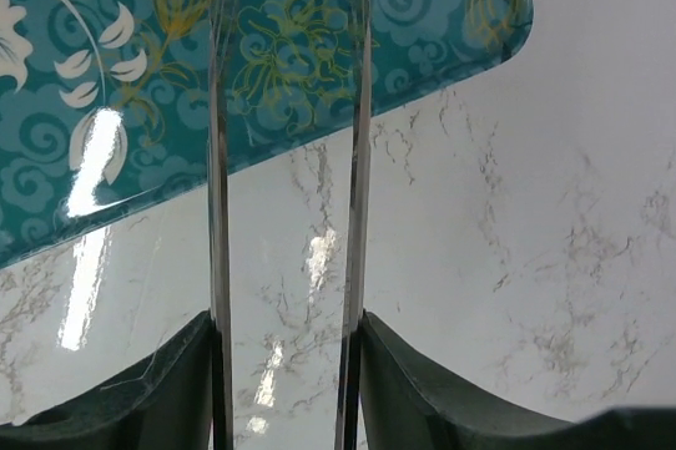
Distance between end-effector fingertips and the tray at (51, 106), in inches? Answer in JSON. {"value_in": 7.7}
